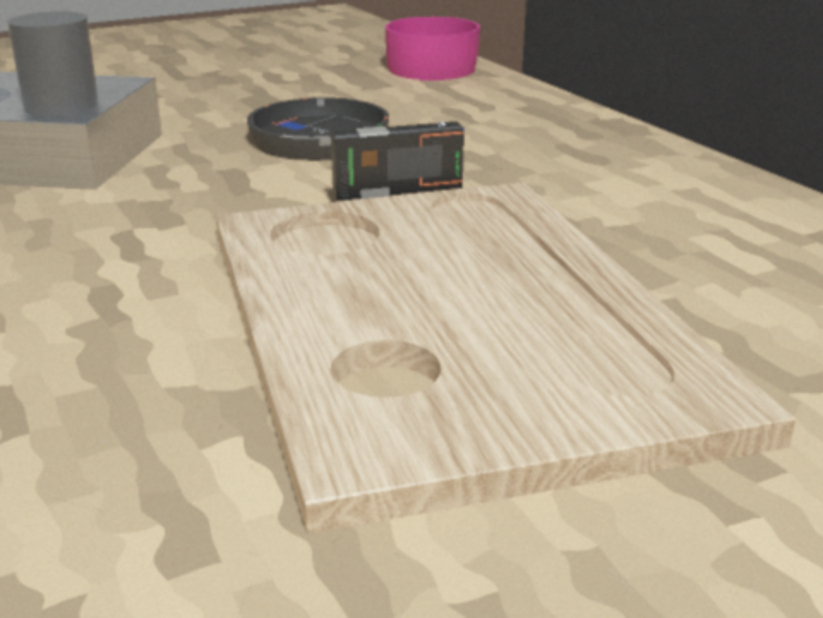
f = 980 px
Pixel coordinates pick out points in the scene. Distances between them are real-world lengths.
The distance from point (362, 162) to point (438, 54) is 220 mm.
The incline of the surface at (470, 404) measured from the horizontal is 0°.
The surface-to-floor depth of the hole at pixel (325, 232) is 6 mm.
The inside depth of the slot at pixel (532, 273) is 3 mm.
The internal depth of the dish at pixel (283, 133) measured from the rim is 9 mm.
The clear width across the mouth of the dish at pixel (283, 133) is 68 mm.
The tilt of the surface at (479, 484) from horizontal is 90°.
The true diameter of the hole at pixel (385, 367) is 33 mm.
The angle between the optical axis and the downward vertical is 62°.
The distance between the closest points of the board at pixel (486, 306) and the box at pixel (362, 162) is 8 mm.
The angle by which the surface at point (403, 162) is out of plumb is 0°.
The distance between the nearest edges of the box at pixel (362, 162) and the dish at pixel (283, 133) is 59 mm.
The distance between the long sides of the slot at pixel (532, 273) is 30 mm.
